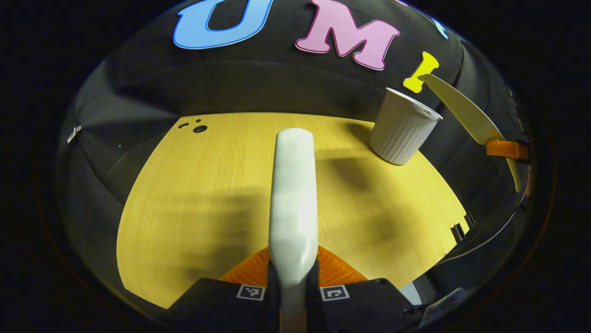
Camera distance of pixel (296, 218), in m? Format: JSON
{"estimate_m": 0.104}
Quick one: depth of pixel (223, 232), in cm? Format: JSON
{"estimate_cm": 24.1}
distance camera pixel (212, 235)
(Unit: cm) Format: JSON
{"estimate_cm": 23.2}
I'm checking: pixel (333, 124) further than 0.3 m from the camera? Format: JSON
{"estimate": true}
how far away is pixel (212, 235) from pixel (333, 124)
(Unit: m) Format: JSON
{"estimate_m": 0.600}
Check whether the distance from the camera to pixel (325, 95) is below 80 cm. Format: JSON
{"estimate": true}
